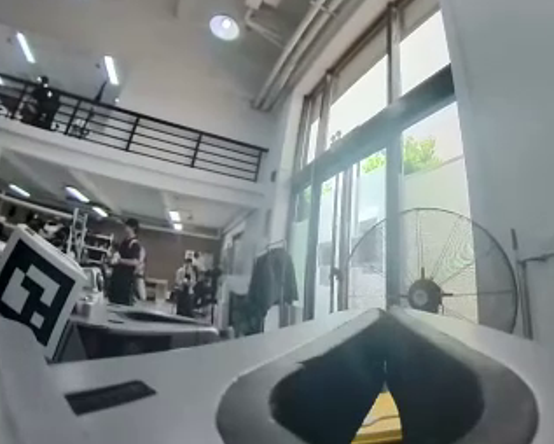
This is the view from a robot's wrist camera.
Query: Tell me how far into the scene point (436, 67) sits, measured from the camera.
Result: 186 cm.
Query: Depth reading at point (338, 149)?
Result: 324 cm.
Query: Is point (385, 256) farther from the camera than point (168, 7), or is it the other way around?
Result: Point (168, 7).
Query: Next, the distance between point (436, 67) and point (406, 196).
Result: 130 cm.
